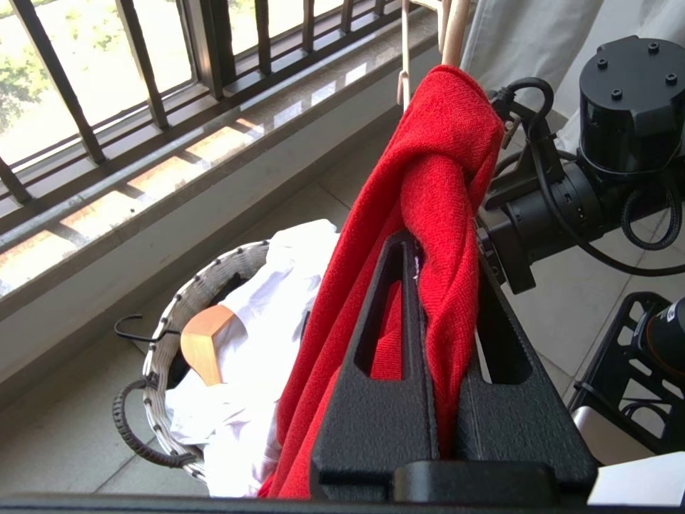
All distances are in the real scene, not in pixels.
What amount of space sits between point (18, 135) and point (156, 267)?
0.35 meters

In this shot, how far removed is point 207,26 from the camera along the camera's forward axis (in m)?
0.88

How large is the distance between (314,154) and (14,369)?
79.0 centimetres

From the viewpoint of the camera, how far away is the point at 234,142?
100.0 centimetres

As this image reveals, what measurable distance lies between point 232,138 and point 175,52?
7.69 inches

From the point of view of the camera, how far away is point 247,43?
1.04m

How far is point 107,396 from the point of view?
98.4cm

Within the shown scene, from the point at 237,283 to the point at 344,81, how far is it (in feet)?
1.96

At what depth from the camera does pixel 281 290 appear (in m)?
0.75

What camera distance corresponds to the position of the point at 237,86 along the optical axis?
102.0 centimetres

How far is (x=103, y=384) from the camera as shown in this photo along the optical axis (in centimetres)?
99.7

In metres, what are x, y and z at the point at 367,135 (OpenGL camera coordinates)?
(0.076, 0.360, -1.393)

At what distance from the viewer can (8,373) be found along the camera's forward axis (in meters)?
0.91

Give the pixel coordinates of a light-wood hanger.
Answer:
(205, 343)

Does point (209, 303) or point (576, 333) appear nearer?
point (209, 303)

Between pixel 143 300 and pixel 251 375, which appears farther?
pixel 143 300

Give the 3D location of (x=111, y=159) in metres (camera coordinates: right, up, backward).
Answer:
(-0.411, 0.174, -0.877)
